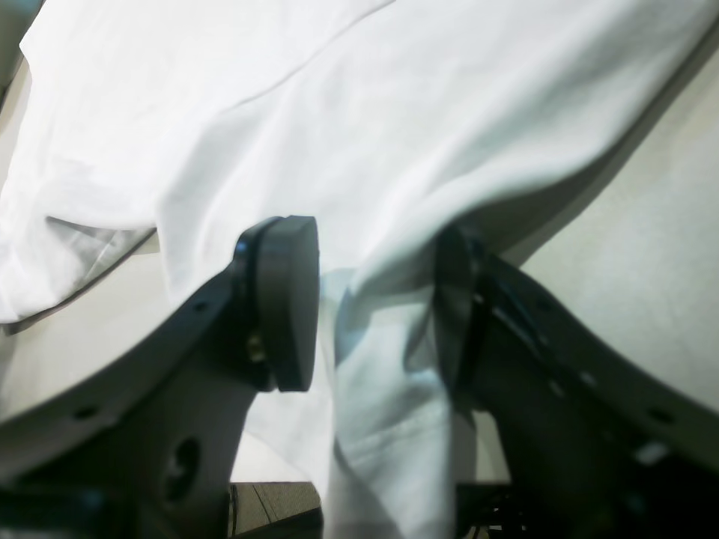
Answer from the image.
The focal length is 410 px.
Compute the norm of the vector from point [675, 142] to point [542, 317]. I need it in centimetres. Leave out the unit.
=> 6.3
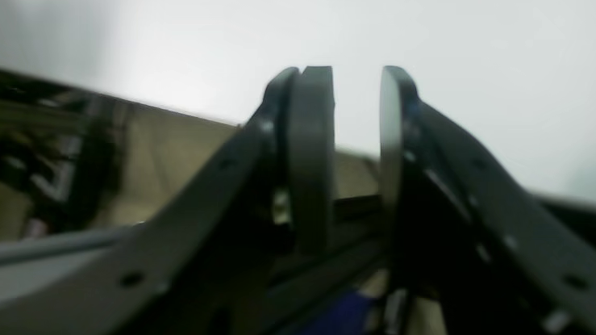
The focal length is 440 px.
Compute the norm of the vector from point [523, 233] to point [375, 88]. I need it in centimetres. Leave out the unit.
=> 12.3
